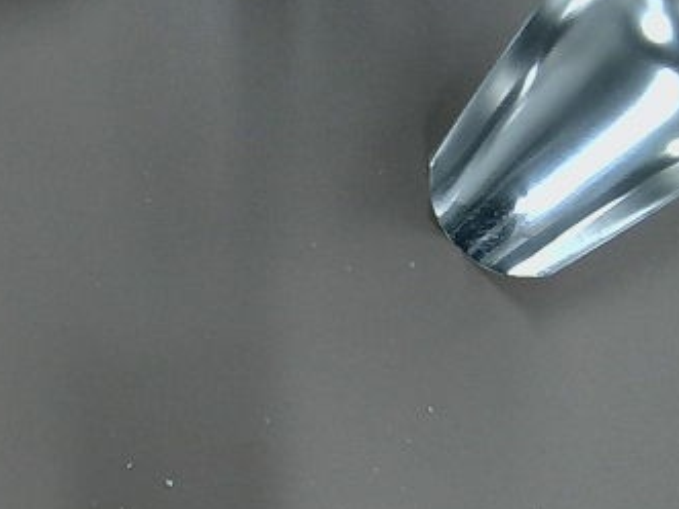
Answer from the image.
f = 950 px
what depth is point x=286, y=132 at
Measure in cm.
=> It's about 43.2 centimeters away.
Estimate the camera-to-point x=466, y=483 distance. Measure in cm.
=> It's about 40.9 centimeters away.
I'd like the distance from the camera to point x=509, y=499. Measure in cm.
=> Approximately 40.8 centimeters.
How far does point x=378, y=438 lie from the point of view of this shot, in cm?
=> Looks like 41.2 centimeters.
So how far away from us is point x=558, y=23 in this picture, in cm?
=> 40.3 centimeters or so.
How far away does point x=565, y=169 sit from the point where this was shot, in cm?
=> 40.3 centimeters, roughly.
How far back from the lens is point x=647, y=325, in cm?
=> Depth: 41.8 centimeters.
